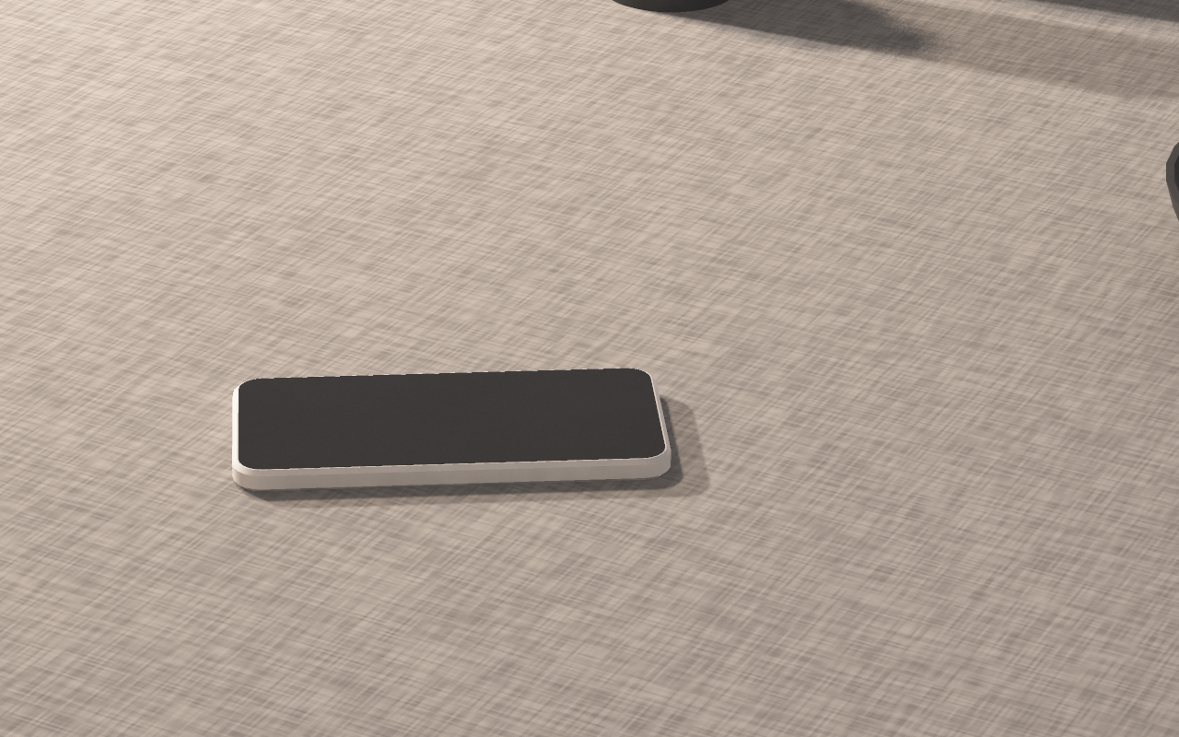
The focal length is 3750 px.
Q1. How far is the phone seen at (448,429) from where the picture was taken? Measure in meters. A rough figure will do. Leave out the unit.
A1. 1.3

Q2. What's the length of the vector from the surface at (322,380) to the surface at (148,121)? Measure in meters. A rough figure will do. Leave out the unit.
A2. 0.3

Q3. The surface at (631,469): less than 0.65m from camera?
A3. nope

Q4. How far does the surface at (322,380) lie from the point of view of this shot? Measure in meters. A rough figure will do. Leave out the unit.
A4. 1.3

